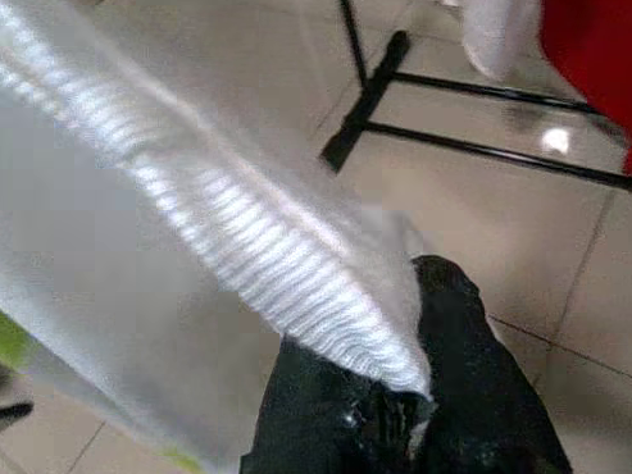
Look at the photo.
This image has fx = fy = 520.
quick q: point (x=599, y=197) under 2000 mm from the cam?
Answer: yes
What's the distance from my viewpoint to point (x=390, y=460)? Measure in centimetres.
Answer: 6.0 cm
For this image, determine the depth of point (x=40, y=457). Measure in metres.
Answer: 0.876 m
